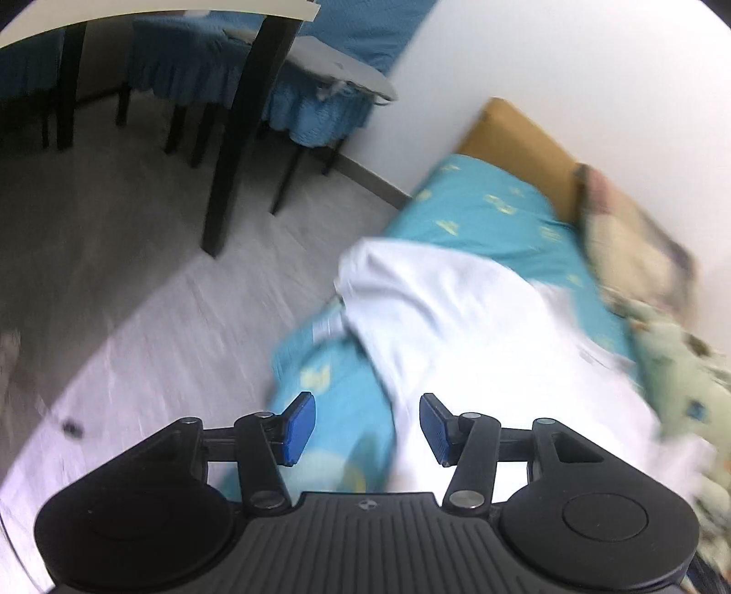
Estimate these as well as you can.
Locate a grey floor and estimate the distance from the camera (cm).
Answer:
(137, 320), 58.5 cm
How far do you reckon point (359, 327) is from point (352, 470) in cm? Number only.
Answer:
11.9
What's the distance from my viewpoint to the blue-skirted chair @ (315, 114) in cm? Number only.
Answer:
68.8
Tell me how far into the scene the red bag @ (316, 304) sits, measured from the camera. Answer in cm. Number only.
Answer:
Red bag not found.
